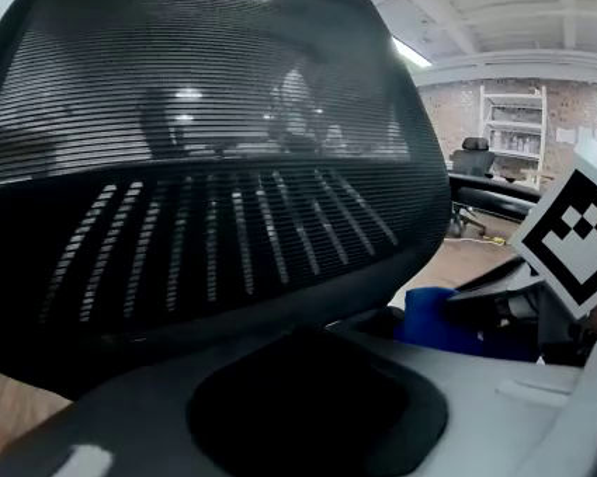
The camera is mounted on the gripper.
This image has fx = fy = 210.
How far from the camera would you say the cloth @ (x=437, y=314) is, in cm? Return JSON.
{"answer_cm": 19.6}
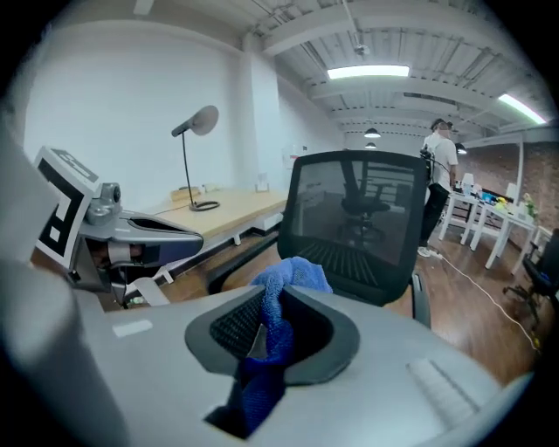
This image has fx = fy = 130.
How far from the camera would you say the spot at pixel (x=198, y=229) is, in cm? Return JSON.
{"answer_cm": 40.3}
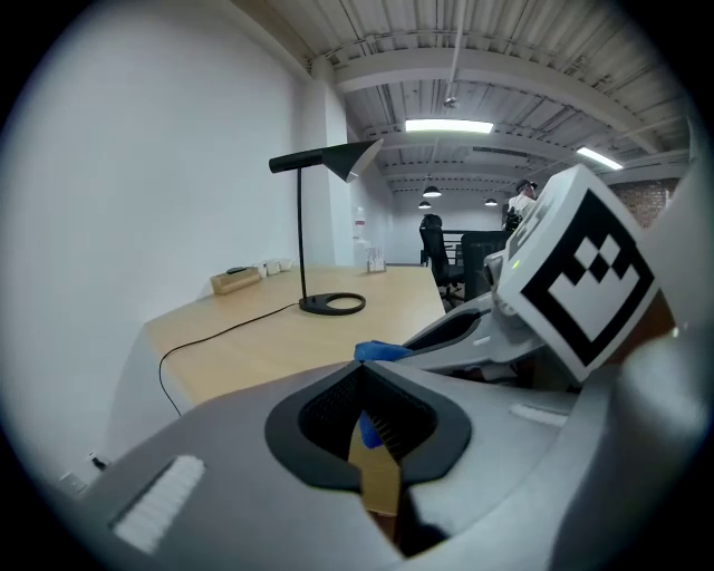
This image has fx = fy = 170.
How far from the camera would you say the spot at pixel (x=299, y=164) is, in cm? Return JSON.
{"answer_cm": 40.0}
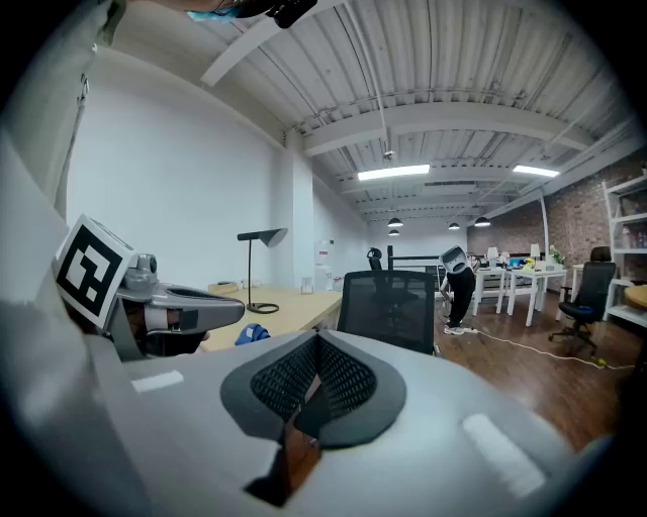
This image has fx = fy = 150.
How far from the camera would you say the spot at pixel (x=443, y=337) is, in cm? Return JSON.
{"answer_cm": 147.4}
